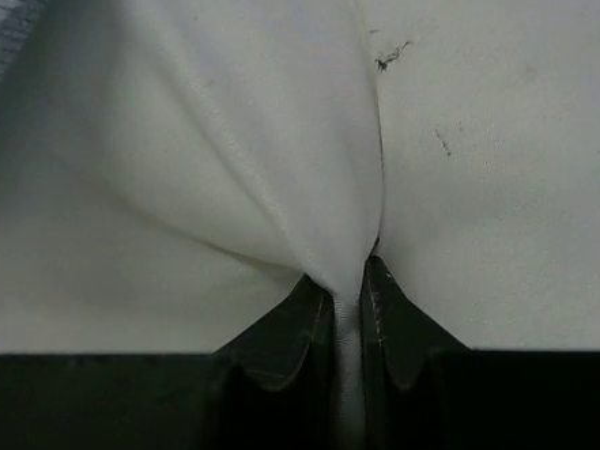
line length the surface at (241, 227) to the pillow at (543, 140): 8.2 centimetres
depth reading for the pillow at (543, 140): 13.3 centimetres
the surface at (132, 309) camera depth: 14.5 centimetres
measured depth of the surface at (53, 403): 3.2 centimetres
